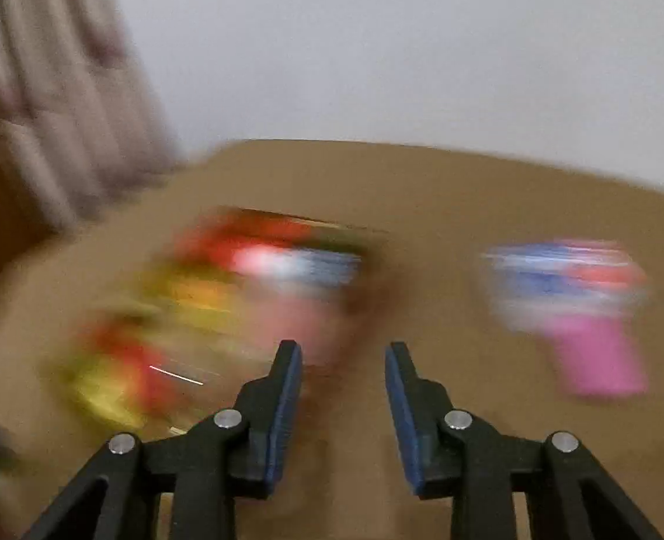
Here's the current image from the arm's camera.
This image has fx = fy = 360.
Tell which is farther away: the point at column 172, row 17 or the point at column 251, row 487.
=> My answer is the point at column 172, row 17.
Pick the nearer of the point at column 174, row 460 and the point at column 292, row 58.
=> The point at column 174, row 460.
For the point at column 494, row 380 and the point at column 588, row 158, which is farther from the camera?
=> the point at column 588, row 158
For this image, determine the depth of the point at column 427, row 117. Measure in centimeters.
=> That's 42.5 cm.
